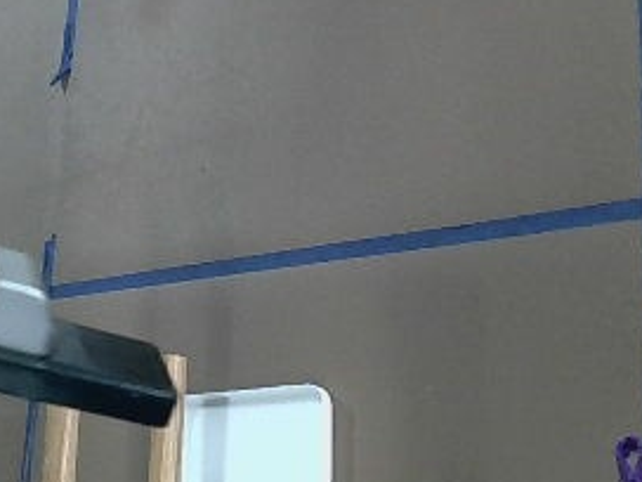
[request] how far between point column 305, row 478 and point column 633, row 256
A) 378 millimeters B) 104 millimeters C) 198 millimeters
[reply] C) 198 millimeters
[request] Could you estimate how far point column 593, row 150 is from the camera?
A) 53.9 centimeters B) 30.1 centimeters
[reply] A) 53.9 centimeters
